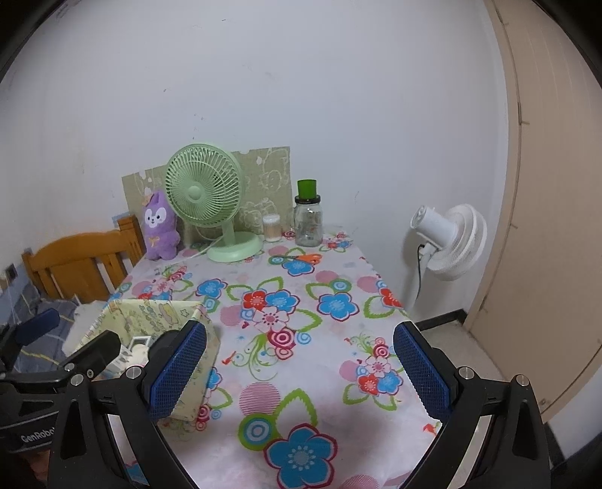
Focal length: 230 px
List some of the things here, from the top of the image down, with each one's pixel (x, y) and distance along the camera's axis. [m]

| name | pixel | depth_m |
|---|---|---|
| green desk fan | [204, 182] | 0.480 |
| glass jar | [308, 213] | 0.637 |
| white plastic object | [272, 226] | 0.707 |
| white plastic object | [440, 231] | 0.672 |
| purple plush toy | [162, 239] | 0.635 |
| white fan | [456, 239] | 0.652 |
| orange scissors | [313, 259] | 0.617 |
| white plastic object | [146, 340] | 0.331 |
| white plastic object | [139, 357] | 0.283 |

